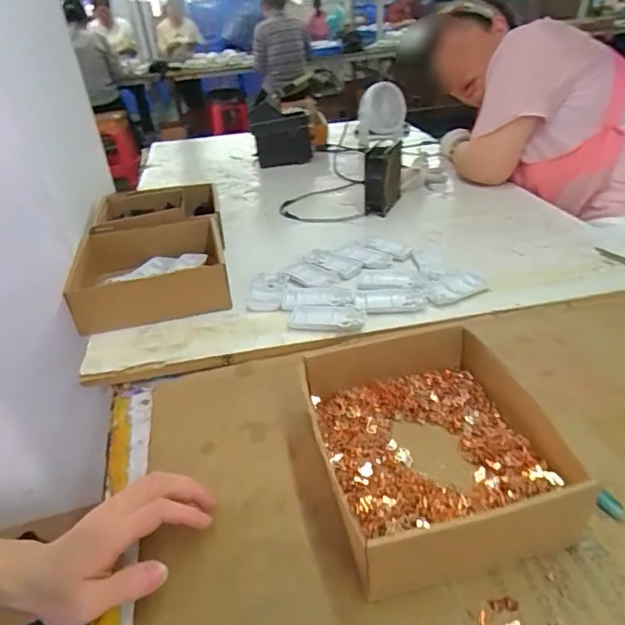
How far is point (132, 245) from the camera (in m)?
0.783
